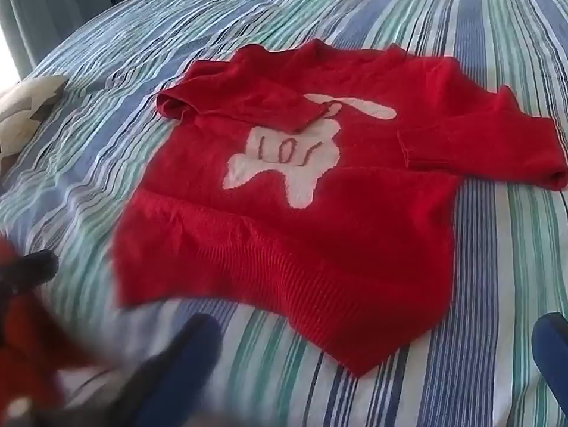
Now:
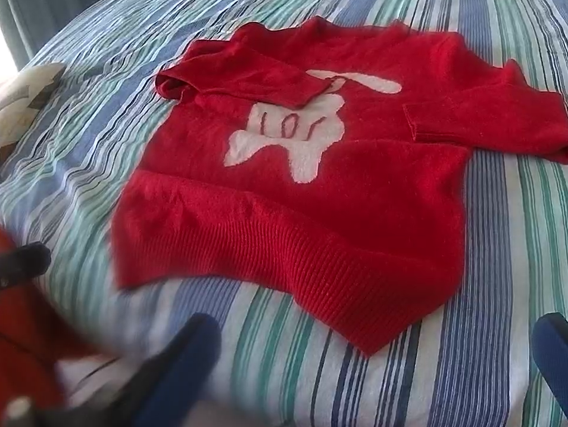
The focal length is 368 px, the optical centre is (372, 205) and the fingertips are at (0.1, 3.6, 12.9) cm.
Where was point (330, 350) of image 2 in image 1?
[322, 370]
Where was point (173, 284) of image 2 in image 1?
[172, 303]
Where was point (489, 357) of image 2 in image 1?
[474, 379]
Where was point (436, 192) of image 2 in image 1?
[427, 220]
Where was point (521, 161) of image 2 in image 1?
[511, 189]
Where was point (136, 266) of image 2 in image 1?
[136, 285]
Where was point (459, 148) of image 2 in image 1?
[450, 176]
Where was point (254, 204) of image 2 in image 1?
[251, 229]
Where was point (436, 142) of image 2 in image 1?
[428, 170]
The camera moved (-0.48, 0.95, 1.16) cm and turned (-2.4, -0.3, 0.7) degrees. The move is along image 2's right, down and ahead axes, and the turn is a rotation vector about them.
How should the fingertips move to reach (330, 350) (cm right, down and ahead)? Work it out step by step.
In image 1: (322, 370)
Lens distortion: too large to triangulate
Depth ≈ 23.2 cm
Right of the camera ≈ -2.8 cm
Down from the camera ≈ 9.7 cm
Offset = (right, down, depth) - fingertips = (-2.8, 9.7, 23.2) - (0.1, 3.6, 12.9) = (-2.9, 6.1, 10.3) cm
Would closing now pinch that exact spot? no
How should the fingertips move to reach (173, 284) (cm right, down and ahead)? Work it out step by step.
In image 1: (172, 303)
Lens distortion: too large to triangulate
Depth ≈ 26.1 cm
Right of the camera ≈ -16.1 cm
Down from the camera ≈ 6.3 cm
Offset = (right, down, depth) - fingertips = (-16.1, 6.3, 26.1) - (0.1, 3.6, 12.9) = (-16.2, 2.7, 13.2) cm
Would closing now pinch that exact spot? no
